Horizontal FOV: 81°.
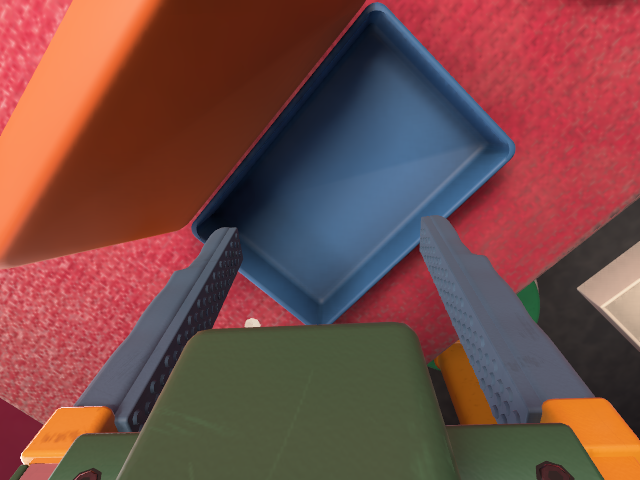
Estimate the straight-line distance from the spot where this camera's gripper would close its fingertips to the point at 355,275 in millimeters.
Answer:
125

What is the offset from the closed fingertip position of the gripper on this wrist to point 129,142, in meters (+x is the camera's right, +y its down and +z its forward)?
(-0.074, -0.035, -0.032)

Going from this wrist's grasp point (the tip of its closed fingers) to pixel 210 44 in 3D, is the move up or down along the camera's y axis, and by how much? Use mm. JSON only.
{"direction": "up", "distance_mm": 68}

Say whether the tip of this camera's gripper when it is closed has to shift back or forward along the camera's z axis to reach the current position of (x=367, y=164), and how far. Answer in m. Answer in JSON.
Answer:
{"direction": "forward", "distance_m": 0.094}

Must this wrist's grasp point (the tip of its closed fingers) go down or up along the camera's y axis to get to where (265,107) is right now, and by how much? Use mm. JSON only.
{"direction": "up", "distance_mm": 70}

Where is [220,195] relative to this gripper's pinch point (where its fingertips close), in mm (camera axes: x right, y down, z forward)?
(-68, -28, 71)

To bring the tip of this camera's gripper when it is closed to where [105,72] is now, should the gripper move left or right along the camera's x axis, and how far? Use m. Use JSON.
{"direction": "left", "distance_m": 0.066}

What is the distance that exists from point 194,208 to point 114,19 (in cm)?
13.5

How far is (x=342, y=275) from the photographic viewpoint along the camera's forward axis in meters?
0.29

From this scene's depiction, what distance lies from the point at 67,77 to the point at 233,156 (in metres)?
0.11

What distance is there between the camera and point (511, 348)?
0.284ft

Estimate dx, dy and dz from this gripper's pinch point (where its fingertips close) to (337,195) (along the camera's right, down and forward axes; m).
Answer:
(0.009, -0.032, 0.103)

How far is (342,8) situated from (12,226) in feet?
0.55

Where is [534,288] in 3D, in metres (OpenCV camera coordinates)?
(0.504, 0.114, 0.874)

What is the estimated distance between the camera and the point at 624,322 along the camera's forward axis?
0.29m

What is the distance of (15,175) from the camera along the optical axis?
122 millimetres

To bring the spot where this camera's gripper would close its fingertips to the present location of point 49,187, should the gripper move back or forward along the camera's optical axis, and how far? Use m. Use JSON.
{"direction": "back", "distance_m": 0.045}

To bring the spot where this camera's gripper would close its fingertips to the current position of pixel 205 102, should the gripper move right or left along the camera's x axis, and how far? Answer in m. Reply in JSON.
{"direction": "left", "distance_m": 0.051}

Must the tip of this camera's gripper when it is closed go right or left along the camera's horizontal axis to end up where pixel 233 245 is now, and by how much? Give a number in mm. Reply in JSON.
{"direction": "left", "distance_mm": 41}

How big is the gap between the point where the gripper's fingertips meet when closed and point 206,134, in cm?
7.5
